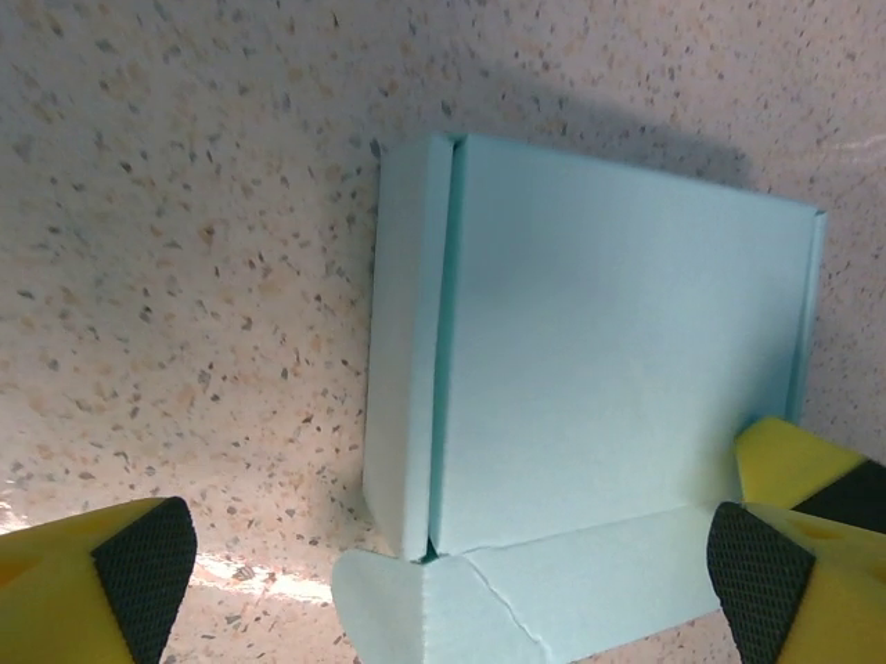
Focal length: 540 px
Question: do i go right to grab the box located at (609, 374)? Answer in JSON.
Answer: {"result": true}

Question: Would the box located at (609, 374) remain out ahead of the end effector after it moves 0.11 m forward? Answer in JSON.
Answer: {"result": false}

